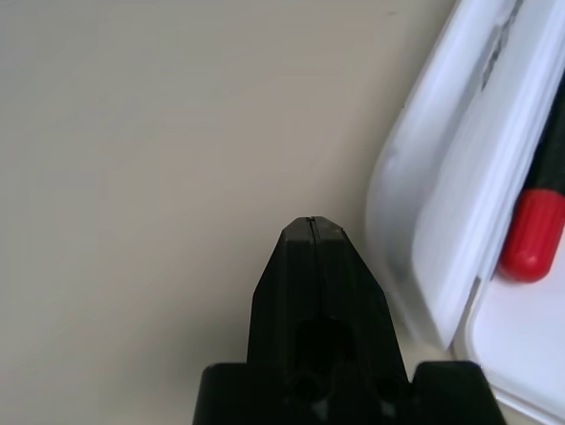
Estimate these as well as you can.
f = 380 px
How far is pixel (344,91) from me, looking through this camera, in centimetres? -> 19.0 cm.
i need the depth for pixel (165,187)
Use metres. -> 0.180 m.
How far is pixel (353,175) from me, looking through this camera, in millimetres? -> 168 mm.
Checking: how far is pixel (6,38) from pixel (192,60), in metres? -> 0.143 m.
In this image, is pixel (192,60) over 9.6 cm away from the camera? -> Yes.
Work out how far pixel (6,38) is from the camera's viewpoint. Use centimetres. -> 25.1 cm.
